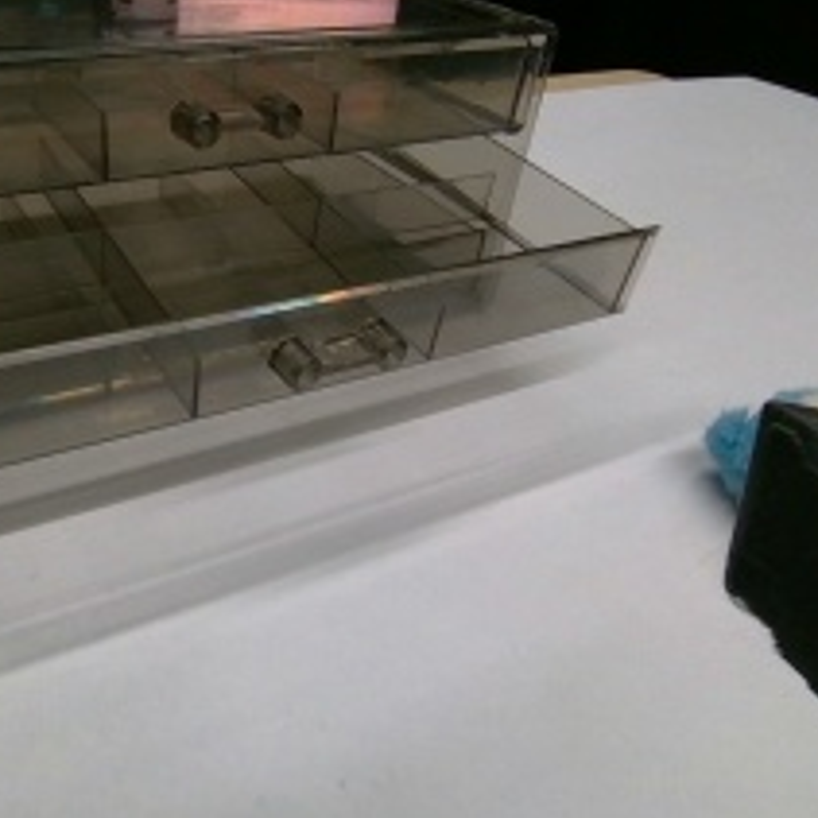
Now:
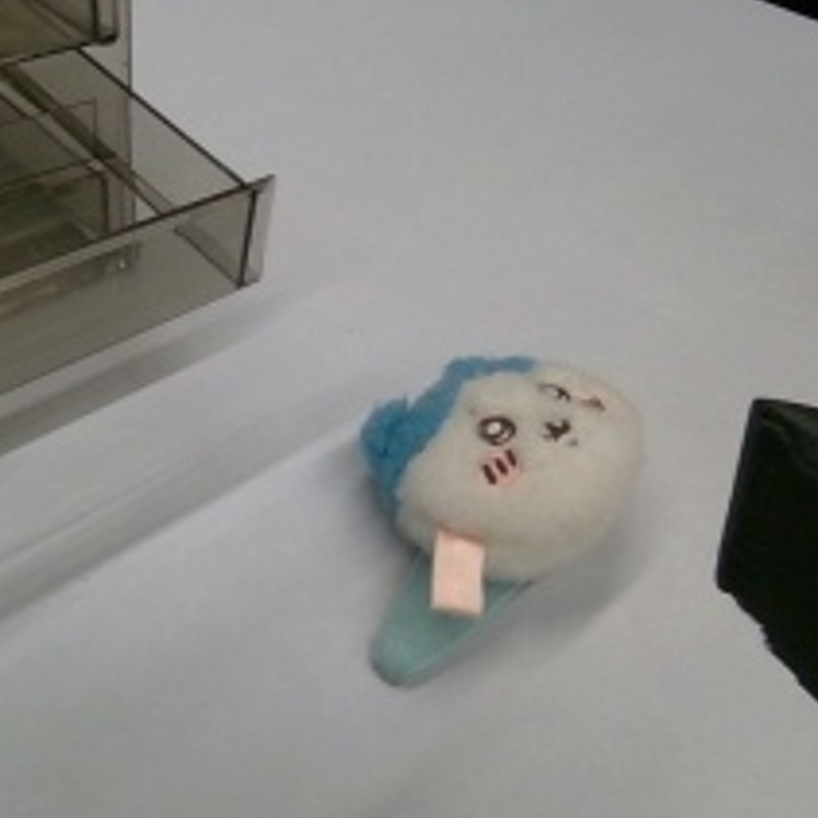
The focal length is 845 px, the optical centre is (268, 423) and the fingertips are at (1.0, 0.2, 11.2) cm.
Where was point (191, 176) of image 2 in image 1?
[578, 223]
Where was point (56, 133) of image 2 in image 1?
[440, 201]
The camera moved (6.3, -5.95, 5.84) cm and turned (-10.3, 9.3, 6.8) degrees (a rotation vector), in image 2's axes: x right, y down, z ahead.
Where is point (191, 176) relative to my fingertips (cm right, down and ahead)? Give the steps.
Match in image 1: (578, 223)
Lens distortion: small
Corrected for the turn = (578, 223) rotated by (10.3, -9.3, -6.8) degrees = (409, 38)
Parallax in x = 409 - 191 = 218 px
Pixels from centre = 409 - 268 = 141 px
Depth = (focal length * move right - pixels from centre * move ahead) / parallax = (845 * 6.3 - 141 * 5.84) / 218 = (5323.5 - 823.44) / 218 = 4500.06 / 218 = 20.6 cm
Right of the camera = (x - centre x) * depth / focal length = (191 - 268) * 20.6 / 845 = -1.9 cm
Down from the camera = (y - centre y) * depth / focal length = (176 - 423) * 20.6 / 845 = -6.0 cm
From the fingertips = (right, down, depth) - fingertips = (-1.9, -6.0, 20.6) - (1.0, 0.2, 11.2) = (-2.9, -6.2, 9.4) cm
Is that point where the fingertips would close? no
